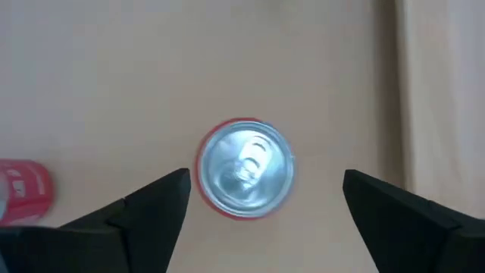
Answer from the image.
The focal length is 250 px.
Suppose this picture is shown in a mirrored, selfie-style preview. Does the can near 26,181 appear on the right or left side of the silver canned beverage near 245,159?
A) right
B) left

A

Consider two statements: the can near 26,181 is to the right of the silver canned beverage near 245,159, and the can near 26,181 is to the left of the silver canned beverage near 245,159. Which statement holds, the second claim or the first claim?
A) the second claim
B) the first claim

A

